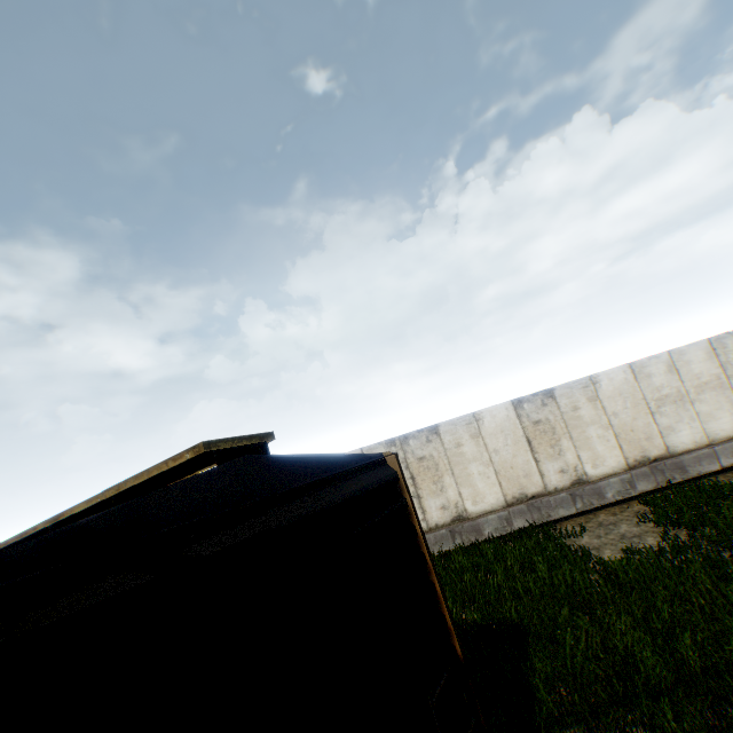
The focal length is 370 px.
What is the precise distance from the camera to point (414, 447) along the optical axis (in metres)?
11.4

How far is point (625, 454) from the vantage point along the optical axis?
35.6ft

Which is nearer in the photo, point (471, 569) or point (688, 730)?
point (688, 730)

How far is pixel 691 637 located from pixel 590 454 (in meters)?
6.38

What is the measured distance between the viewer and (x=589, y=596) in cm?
683

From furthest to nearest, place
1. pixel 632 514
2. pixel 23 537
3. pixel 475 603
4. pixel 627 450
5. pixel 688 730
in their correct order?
pixel 627 450, pixel 632 514, pixel 475 603, pixel 688 730, pixel 23 537

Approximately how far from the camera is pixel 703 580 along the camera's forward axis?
6086 millimetres

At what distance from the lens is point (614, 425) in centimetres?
1098

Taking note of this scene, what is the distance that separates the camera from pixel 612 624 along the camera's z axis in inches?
229

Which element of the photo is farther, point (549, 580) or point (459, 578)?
point (459, 578)

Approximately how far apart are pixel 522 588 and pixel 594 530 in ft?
11.3

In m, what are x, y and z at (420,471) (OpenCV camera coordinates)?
(1.68, 3.23, 11.29)

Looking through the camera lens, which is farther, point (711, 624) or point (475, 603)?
point (475, 603)

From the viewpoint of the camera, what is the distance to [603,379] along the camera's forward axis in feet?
36.7

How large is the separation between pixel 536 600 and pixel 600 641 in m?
1.68

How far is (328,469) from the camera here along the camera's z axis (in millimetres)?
2820

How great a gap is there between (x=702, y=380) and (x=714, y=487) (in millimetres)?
3385

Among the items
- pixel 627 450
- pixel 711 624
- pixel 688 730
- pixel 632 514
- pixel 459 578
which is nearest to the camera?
pixel 688 730

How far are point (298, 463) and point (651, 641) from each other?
613 cm

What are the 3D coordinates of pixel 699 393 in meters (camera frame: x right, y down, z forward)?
(9.89, 0.80, 10.89)

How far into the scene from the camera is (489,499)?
36.1ft

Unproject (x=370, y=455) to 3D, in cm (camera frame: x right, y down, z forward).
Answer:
(4, 82, 337)

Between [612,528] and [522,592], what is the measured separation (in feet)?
13.7
